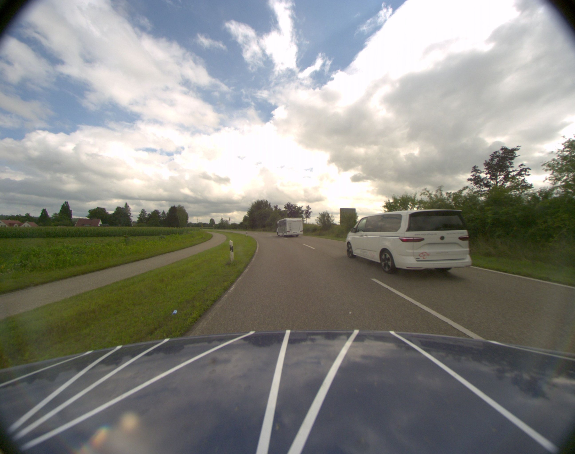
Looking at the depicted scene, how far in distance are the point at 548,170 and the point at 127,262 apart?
18581 millimetres

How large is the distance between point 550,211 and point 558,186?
1.08 metres

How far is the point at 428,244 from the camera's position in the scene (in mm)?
4401

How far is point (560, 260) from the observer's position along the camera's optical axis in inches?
261

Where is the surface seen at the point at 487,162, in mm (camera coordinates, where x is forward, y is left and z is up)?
(15735, -15497, 5165)

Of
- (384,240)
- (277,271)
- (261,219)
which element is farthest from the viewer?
(261,219)

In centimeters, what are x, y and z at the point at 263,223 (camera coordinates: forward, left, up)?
(6840, 861, 197)

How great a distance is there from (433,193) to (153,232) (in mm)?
58015

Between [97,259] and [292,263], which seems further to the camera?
[97,259]

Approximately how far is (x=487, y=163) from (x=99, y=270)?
25.5m

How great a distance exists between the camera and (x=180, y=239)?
24215 mm

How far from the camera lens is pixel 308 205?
5384 centimetres

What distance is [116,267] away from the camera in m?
9.62

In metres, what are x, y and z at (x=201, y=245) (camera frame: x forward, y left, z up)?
(21.26, 9.19, -1.67)

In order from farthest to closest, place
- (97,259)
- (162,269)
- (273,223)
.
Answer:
(273,223)
(97,259)
(162,269)

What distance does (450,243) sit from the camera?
4.02 meters

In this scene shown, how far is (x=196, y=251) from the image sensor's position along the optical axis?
608 inches

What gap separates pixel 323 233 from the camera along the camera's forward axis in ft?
103

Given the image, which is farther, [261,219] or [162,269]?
[261,219]

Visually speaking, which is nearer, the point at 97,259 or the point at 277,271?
the point at 277,271

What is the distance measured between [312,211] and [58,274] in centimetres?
4866

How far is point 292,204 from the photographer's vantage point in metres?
71.6

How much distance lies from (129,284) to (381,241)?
8116mm
